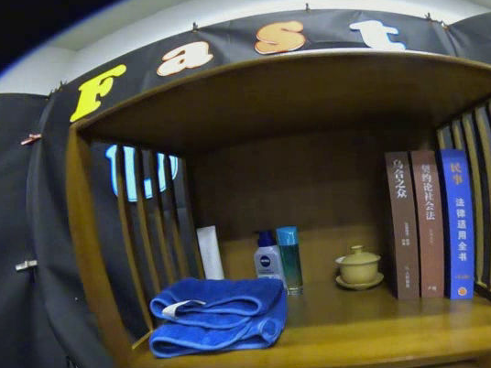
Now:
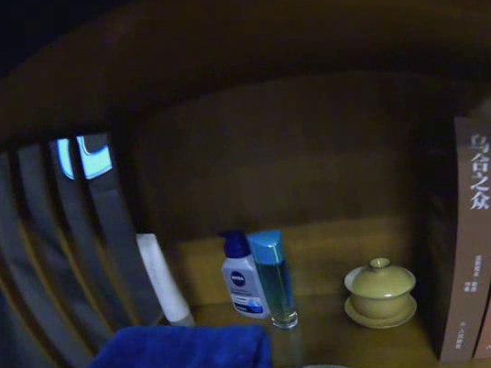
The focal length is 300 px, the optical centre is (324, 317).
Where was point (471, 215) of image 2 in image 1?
[397, 201]
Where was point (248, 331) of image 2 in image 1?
[275, 281]
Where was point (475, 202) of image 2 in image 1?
[399, 194]
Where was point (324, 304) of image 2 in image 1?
[323, 286]
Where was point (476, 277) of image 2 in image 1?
[408, 236]
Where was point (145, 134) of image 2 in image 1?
[206, 165]
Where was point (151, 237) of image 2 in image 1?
[211, 228]
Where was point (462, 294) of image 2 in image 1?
[401, 247]
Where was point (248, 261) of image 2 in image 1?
[273, 248]
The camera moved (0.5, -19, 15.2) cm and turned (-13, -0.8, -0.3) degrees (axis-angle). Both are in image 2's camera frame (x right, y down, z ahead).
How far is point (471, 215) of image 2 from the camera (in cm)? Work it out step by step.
Same point in image 1: (397, 201)
Lens distortion: too large to triangulate
Depth by eye ≈ 19.2 cm
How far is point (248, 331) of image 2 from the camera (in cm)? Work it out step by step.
Same point in image 1: (275, 281)
Lens distortion: too large to triangulate
Depth by eye ≈ 29.9 cm
